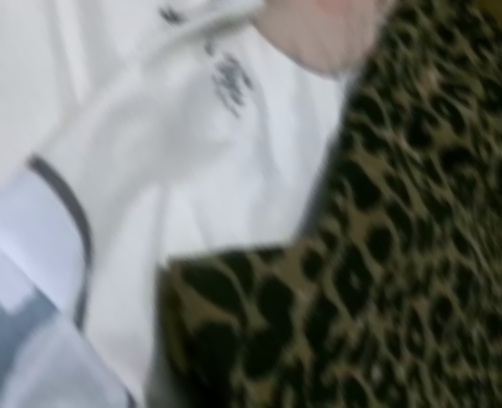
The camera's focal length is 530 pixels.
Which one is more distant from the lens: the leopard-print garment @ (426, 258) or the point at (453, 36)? the point at (453, 36)
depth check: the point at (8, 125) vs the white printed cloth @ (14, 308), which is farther the point at (8, 125)
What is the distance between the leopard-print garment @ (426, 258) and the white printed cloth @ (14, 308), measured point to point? 20.3 cm
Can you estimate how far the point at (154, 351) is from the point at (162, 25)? 10.5 cm
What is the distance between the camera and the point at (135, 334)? 13.5 cm
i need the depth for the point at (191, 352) 13.7 cm
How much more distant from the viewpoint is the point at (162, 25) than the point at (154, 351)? 2.9 cm
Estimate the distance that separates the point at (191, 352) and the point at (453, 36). 28.5 cm
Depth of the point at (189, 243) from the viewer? 15.5 cm
